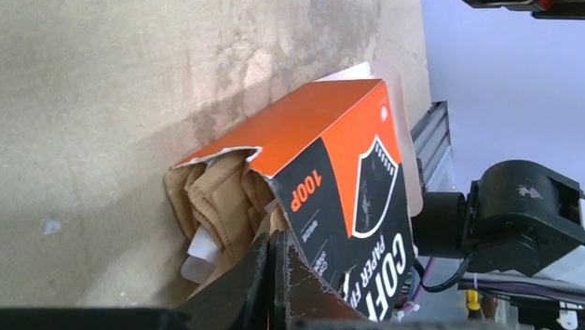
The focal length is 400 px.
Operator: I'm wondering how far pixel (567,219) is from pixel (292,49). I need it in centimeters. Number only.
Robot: 26.0
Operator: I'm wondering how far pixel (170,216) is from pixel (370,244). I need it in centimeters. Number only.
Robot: 11.0
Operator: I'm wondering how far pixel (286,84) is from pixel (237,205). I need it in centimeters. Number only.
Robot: 10.9
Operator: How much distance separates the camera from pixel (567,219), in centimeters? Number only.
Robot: 31.7
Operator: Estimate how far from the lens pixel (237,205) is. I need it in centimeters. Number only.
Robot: 16.9
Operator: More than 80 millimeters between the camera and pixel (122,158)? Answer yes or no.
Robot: yes
